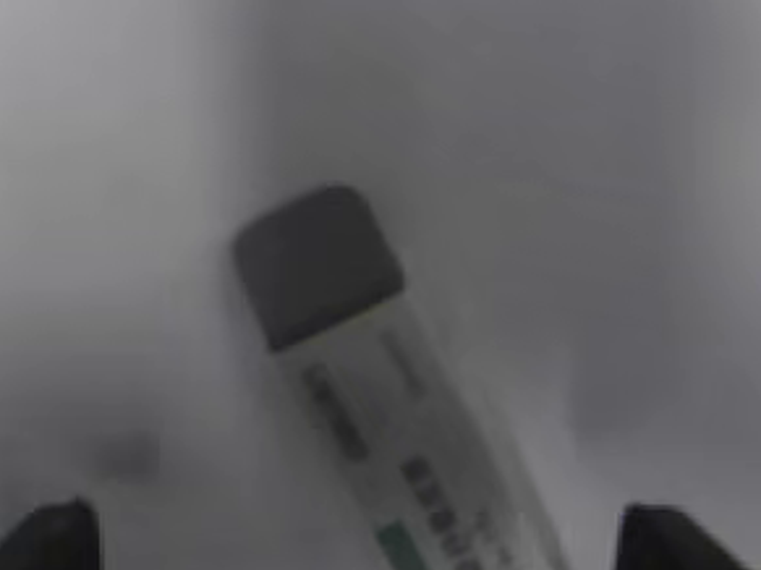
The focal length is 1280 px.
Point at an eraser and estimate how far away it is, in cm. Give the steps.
Pixel: (409, 451)
Edge pixels: (351, 490), (483, 415)
Apparent size = sqrt((483 - 351)^2 + (490 - 415)^2) = 152 px
Physical size: about 1.6 cm
Depth = focal length * physical size / apparent size = 1280 * 1.6 / 152 = 13.5 cm
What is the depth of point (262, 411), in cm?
14.4
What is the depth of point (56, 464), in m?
0.144
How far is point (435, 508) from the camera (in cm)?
14.0
